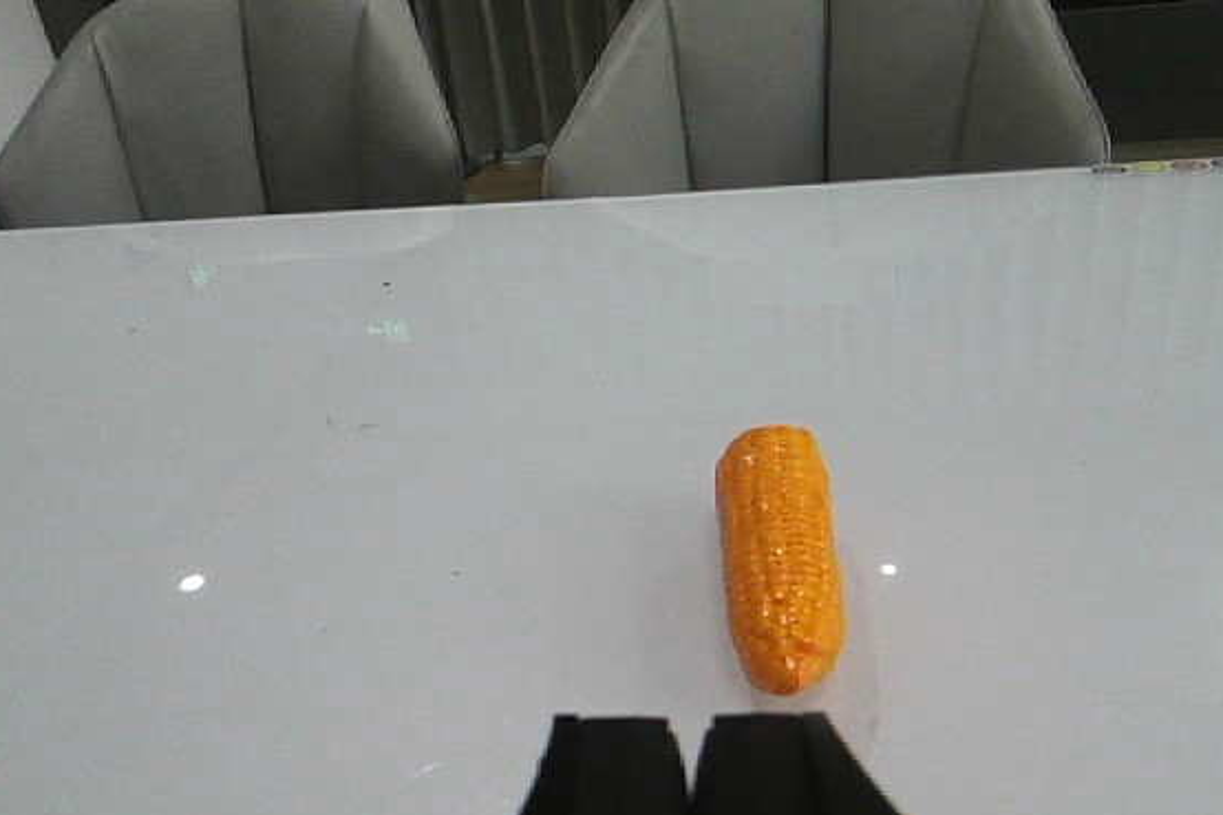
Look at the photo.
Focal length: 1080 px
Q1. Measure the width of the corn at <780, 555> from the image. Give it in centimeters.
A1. approximately 3.9 cm

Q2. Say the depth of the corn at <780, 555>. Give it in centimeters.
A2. approximately 36.3 cm

